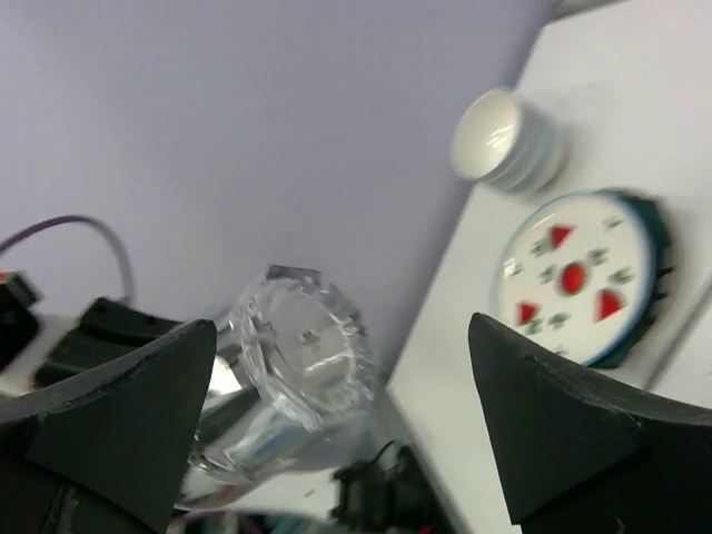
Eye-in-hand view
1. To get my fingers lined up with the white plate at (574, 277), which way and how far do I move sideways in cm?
24.0 cm right
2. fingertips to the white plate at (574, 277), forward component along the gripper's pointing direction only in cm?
21.5 cm
